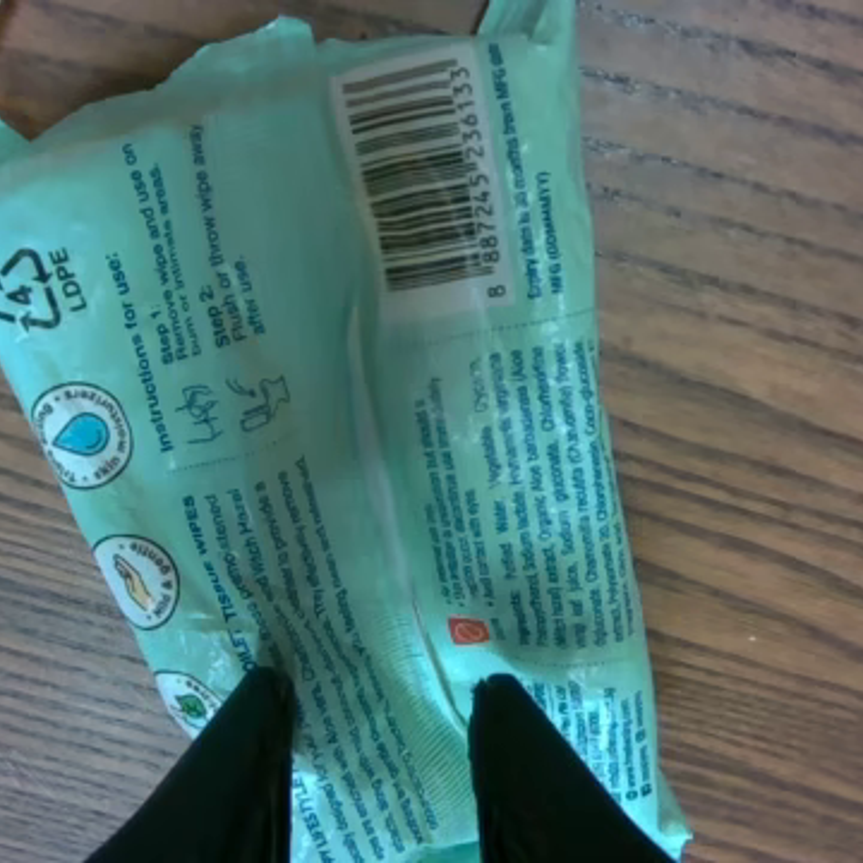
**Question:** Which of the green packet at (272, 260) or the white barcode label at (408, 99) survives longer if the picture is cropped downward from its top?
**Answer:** the green packet

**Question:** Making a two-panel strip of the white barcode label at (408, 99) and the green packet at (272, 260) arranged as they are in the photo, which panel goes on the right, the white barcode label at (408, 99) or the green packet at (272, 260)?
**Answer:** the white barcode label

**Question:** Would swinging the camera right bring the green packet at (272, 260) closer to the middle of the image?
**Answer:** no

